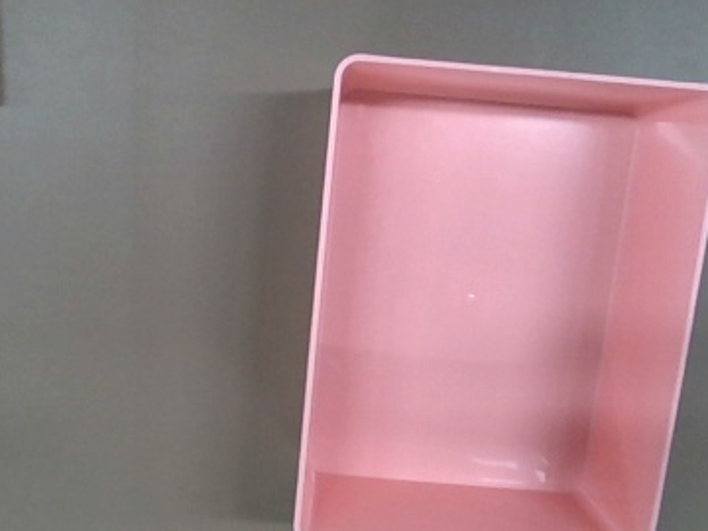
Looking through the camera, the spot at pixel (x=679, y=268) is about fifty-two centimetres away.
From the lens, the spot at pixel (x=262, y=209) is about fifty-seven centimetres away.
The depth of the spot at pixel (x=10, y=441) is fifty-eight centimetres.
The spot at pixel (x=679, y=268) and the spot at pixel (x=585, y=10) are twenty centimetres apart.
